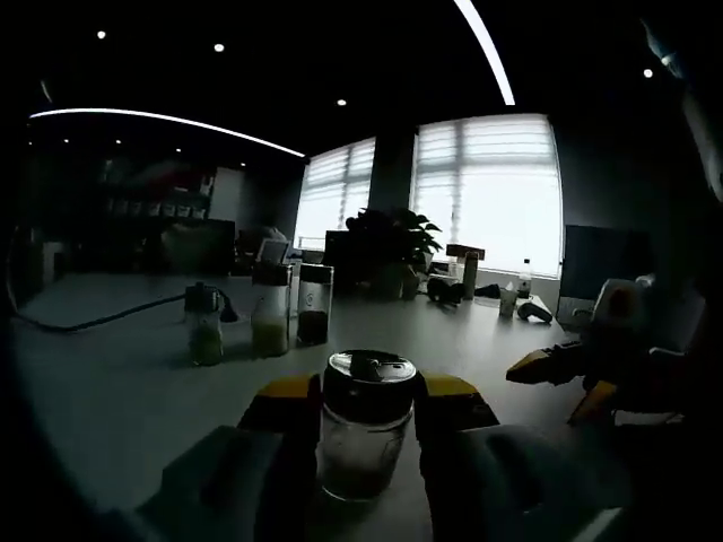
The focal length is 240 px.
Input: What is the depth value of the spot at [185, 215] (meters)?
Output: 3.52 meters
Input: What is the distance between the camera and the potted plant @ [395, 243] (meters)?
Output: 0.90 meters
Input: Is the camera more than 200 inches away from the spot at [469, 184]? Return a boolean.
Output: False
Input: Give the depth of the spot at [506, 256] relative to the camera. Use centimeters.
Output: 201 centimeters
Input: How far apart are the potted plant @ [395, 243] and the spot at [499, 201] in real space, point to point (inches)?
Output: 70 inches
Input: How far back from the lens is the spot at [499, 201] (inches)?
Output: 81 inches
